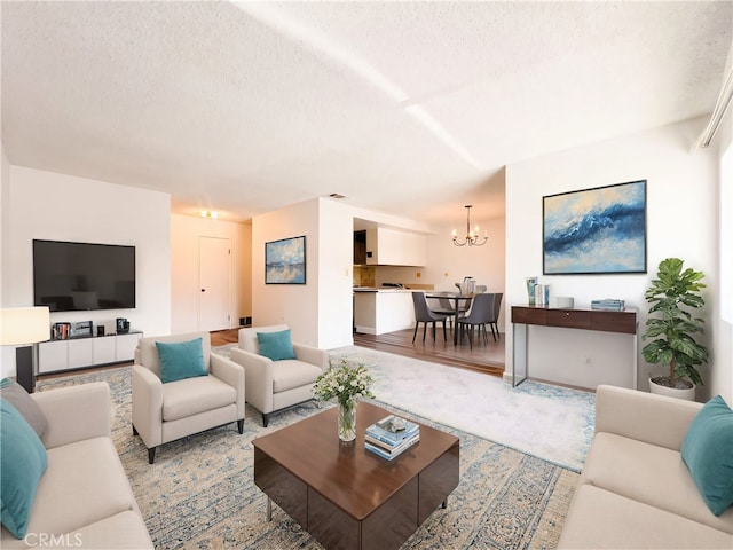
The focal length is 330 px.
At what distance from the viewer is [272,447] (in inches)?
67.2

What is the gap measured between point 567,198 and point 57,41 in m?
4.35

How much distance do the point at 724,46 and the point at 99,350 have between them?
6634mm

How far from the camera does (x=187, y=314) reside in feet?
22.7

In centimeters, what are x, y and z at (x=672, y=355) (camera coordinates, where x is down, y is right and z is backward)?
(67, 254, -273)

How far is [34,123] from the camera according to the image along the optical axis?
2.90 m

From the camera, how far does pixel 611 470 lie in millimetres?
1441

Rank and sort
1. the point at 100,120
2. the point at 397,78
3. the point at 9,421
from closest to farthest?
the point at 9,421, the point at 397,78, the point at 100,120

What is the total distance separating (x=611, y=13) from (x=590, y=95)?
0.90 m

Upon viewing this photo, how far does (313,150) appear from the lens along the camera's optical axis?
3.55 m

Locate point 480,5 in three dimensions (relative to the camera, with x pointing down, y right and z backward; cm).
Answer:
(-135, 57, -165)

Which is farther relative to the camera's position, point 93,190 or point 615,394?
point 93,190

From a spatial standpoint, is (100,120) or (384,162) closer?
(100,120)

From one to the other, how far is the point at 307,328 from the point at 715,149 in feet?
17.5

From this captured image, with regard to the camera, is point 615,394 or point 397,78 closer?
point 615,394

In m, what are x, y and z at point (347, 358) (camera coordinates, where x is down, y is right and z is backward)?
(1.27, -0.29, -5.02)

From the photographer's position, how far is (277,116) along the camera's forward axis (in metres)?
2.79

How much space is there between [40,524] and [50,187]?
4.74 meters

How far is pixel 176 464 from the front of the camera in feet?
7.08

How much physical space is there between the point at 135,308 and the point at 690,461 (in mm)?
5981

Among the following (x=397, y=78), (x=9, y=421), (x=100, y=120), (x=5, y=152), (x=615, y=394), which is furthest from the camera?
(x=5, y=152)

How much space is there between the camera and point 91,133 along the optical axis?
310cm

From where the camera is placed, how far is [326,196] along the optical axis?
5512 mm
